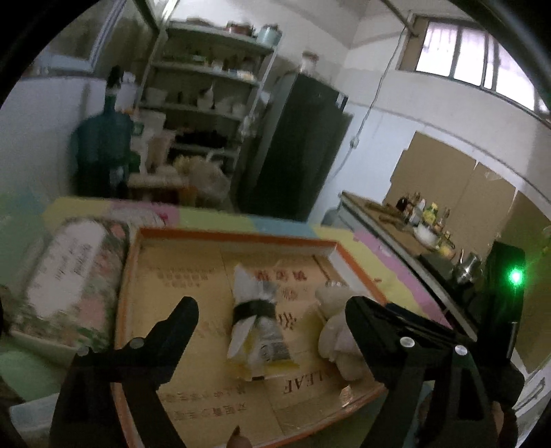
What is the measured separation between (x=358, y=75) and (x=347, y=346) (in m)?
2.454

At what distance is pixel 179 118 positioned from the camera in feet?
5.029

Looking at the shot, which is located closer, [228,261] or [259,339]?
[259,339]

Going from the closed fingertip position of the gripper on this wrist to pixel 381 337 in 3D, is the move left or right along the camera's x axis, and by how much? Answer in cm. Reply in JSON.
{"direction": "right", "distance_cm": 4.4}

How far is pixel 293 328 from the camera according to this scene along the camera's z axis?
0.207 m

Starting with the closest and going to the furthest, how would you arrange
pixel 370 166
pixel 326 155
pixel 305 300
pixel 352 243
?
pixel 305 300 → pixel 352 243 → pixel 370 166 → pixel 326 155

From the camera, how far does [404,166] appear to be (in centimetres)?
127.2

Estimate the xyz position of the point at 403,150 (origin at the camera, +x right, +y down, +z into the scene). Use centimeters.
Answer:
(99.7, -69.8, 129.5)

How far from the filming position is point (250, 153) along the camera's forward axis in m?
1.933

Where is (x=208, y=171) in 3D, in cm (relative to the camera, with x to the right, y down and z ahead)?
(-31.8, -33.8, 95.3)

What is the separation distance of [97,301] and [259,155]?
1.878 meters

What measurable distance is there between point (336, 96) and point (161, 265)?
190.4 cm

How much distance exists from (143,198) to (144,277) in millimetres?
738

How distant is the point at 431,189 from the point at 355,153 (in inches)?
33.38

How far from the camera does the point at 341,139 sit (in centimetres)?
184.0

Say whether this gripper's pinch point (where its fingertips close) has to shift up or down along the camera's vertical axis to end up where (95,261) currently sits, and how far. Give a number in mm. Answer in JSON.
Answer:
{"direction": "up", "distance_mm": 19}

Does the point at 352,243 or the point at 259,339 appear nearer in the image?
the point at 259,339

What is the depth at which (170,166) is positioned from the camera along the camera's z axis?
1.075 meters

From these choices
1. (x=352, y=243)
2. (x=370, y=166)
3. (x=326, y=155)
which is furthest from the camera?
(x=326, y=155)

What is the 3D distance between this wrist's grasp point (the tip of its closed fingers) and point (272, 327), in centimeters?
4.6

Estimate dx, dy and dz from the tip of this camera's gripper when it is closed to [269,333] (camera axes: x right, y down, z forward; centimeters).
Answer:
(-0.3, 3.8, 2.4)

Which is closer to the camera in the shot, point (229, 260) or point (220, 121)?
point (229, 260)

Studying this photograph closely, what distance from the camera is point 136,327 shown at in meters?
0.143

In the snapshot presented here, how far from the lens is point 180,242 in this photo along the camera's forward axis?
23.6cm

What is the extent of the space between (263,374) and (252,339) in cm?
2.9

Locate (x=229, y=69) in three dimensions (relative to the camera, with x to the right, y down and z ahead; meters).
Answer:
(-0.411, -1.580, 1.439)

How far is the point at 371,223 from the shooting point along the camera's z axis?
0.951m
